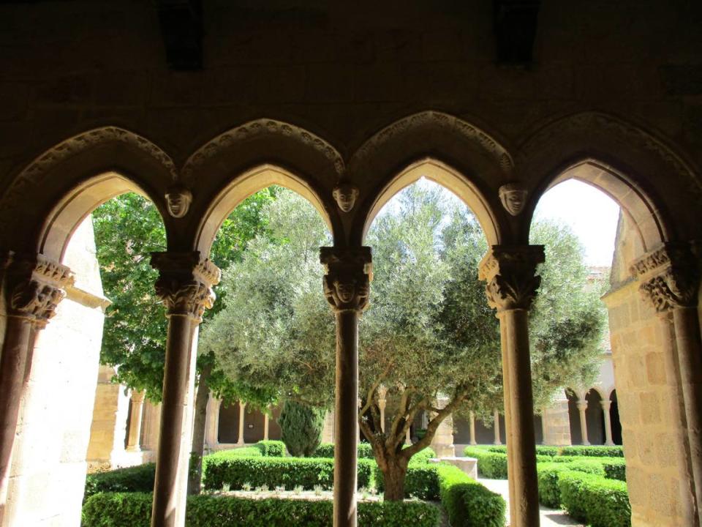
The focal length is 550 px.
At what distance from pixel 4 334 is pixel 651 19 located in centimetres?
453

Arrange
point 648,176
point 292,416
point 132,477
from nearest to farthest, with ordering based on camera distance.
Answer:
1. point 648,176
2. point 132,477
3. point 292,416

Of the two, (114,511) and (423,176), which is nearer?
(423,176)

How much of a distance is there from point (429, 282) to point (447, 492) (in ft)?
10.7

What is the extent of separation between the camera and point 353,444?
121 inches

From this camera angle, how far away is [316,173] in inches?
137

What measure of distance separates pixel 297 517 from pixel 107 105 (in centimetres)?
498

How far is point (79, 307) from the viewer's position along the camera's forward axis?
431cm

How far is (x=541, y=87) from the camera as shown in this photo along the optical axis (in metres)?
3.46

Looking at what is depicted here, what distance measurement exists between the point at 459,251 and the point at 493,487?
6636 millimetres

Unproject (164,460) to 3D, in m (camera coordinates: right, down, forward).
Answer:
(-1.06, 1.12, 3.12)

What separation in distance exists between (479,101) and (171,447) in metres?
2.80

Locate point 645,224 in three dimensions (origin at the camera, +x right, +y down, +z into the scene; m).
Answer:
(1.83, -0.24, 3.40)

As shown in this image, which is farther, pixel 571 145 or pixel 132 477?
pixel 132 477

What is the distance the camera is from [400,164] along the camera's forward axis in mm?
3434

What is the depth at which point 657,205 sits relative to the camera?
10.7 feet

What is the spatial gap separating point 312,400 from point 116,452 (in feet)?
25.2

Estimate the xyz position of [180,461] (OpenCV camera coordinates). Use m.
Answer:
(-1.00, 1.16, 3.19)

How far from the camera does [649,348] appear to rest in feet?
11.9

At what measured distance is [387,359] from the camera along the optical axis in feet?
23.7

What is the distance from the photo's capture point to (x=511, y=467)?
302 centimetres

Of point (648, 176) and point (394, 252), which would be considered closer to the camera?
point (648, 176)

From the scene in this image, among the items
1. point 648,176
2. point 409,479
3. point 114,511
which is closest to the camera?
point 648,176
